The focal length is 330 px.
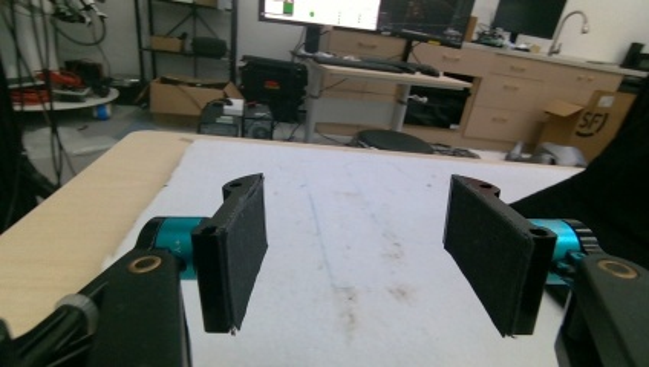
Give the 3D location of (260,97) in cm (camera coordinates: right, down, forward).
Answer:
(-53.5, -72.6, 278.6)

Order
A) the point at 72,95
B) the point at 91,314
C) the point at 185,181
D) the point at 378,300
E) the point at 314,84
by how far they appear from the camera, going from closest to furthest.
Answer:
the point at 91,314, the point at 378,300, the point at 185,181, the point at 314,84, the point at 72,95

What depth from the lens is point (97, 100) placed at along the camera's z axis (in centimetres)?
233.0

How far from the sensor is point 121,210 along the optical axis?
0.932 feet

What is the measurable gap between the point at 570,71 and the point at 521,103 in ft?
1.602

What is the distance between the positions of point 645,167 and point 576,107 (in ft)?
10.449

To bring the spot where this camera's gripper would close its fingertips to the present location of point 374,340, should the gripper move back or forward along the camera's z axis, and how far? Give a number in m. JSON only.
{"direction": "forward", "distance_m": 0.065}

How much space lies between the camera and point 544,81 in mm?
2892

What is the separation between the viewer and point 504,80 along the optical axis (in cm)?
282.9

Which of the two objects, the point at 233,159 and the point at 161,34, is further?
the point at 161,34

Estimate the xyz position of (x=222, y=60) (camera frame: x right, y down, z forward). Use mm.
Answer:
(-905, -1095, 2940)

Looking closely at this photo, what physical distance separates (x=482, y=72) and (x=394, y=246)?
9.703ft

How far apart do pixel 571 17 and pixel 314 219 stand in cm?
396.0

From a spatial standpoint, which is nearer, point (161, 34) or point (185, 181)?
point (185, 181)

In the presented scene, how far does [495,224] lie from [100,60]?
3485mm

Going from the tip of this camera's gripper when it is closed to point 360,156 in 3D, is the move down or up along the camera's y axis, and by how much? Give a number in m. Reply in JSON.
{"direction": "up", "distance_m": 0.043}

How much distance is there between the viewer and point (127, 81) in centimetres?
274.8

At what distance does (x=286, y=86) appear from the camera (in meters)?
2.744

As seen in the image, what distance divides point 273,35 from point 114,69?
1399 millimetres

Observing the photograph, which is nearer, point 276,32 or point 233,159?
point 233,159

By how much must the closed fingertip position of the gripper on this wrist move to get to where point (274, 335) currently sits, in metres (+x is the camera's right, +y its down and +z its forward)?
(-0.036, 0.072, 0.059)

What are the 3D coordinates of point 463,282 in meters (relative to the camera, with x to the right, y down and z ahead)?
(0.097, 0.069, 0.233)

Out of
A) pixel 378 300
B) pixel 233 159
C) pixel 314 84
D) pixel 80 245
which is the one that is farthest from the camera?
pixel 314 84

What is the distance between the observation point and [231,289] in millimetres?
73

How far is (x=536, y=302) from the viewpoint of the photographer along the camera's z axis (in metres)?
0.070

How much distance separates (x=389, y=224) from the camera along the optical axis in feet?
0.964

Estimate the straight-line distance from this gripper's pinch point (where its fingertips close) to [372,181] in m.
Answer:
0.268
